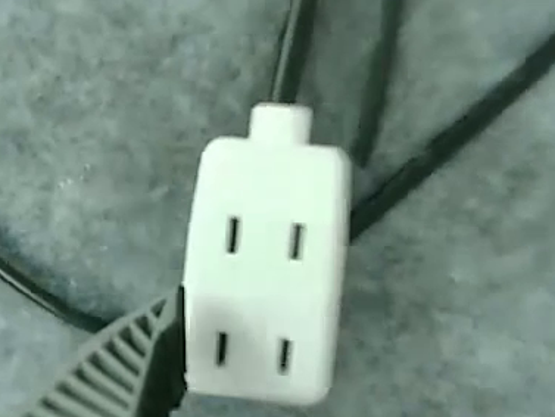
Operator: How far is pixel [143, 271] from me, looking through this camera (cm)? Return JSON.
Robot: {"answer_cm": 14.2}
Operator: distance camera pixel [121, 50]
I need it in cm. Return JSON.
Robot: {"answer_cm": 13.0}
Operator: What depth would a depth sensor at the camera report for the white two-outlet socket block seen at [267, 273] (cm)? Return JSON.
Robot: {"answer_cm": 12.2}
Operator: Which one is farther, camera-wise: pixel [203, 308] or pixel [551, 25]? Return JSON.
Robot: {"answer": "pixel [551, 25]"}
Operator: Distance from camera to pixel [165, 92]: does it exceed 6.3 centimeters? Return JSON.
Robot: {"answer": true}
Operator: Please give distance of pixel [121, 50] from the white two-outlet socket block seen at [267, 273]. I need it in cm. Return JSON.
Robot: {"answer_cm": 5.2}
Operator: How far back from the lens is pixel [443, 46] (cm)? Return JSON.
Robot: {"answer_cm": 14.2}
